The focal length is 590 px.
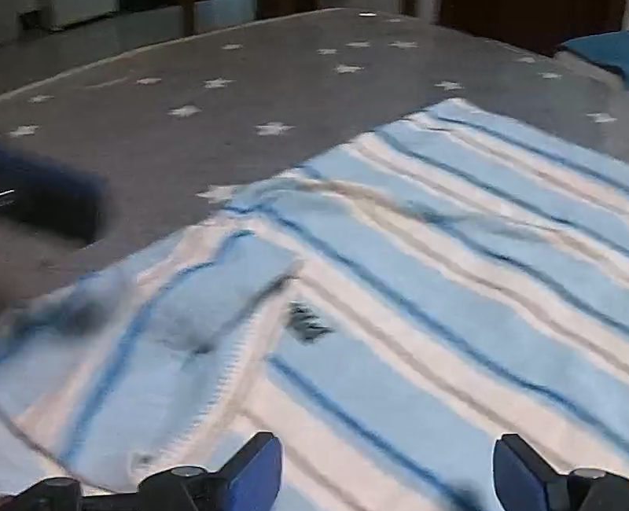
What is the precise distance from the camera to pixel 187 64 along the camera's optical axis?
1.913 ft

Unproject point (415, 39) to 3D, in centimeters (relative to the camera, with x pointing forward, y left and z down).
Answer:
(65.2, -11.3, -25.7)

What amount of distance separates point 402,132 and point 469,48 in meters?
0.300

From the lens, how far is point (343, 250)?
292 mm

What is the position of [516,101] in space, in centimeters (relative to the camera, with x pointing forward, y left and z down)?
(49.0, -17.7, -14.1)

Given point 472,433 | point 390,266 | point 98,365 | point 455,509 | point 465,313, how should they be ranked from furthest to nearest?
point 390,266, point 465,313, point 98,365, point 472,433, point 455,509

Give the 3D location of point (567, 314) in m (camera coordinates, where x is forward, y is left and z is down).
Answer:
(0.255, -0.118, 0.027)

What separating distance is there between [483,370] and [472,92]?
35.0cm

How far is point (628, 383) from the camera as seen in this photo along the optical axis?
218mm

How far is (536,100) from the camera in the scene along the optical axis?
49.5 centimetres

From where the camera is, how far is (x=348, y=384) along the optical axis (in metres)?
0.221

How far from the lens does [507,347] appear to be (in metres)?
0.238

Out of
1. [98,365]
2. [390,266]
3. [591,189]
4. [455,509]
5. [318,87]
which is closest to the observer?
[455,509]

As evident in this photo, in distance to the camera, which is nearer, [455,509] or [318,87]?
[455,509]

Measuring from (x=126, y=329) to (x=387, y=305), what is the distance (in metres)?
0.116

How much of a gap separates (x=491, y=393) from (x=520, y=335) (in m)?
0.040

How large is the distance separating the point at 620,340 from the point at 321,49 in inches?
18.80

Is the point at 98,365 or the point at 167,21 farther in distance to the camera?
the point at 167,21

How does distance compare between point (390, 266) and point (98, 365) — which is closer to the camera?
point (98, 365)

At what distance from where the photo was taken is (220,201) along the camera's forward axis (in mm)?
344

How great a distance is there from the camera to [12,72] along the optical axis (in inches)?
122.46

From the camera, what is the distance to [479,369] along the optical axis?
0.227m

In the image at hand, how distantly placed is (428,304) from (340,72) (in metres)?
0.345
